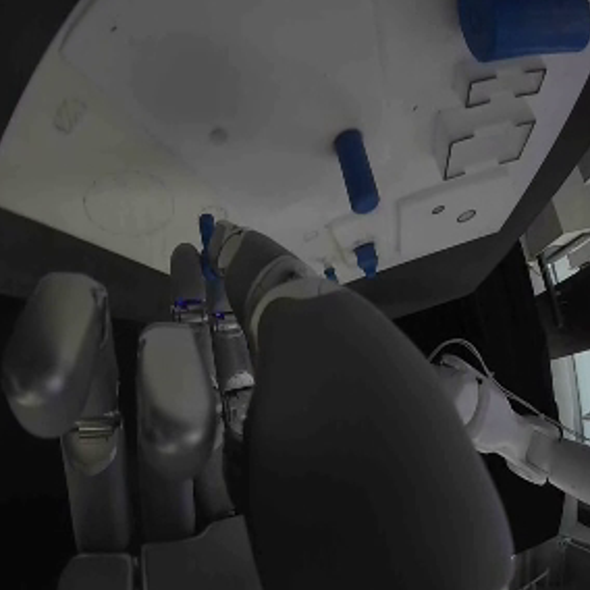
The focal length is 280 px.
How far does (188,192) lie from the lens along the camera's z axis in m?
0.177

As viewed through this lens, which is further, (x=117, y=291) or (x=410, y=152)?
(x=117, y=291)

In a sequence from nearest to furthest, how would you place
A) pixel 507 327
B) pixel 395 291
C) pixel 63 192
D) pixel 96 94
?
pixel 96 94, pixel 63 192, pixel 395 291, pixel 507 327

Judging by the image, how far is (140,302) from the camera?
0.304 meters

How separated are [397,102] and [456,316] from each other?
4.596 feet

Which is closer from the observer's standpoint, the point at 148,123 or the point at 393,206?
the point at 148,123

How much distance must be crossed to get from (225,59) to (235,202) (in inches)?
3.86

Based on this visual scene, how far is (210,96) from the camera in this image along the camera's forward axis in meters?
0.111

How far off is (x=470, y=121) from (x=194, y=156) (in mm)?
166

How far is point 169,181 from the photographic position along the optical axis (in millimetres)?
164

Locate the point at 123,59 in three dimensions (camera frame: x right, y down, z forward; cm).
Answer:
(-6.3, -7.5, 8.3)

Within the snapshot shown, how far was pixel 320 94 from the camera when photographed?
0.125 meters

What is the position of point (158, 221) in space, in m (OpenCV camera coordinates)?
(-0.100, -0.046, 0.192)

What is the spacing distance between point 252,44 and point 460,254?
0.427m

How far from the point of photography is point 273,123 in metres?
0.134

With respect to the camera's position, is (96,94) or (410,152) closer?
(96,94)

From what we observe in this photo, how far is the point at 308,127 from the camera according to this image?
0.466 feet

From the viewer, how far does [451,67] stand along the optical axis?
13.0 cm

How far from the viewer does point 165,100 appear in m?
0.105

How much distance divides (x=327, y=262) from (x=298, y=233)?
8.4 cm

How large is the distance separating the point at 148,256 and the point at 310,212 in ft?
0.473

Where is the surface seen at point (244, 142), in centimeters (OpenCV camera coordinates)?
(-2.6, -6.5, 14.0)

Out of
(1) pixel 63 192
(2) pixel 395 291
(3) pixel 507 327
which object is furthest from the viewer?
(3) pixel 507 327
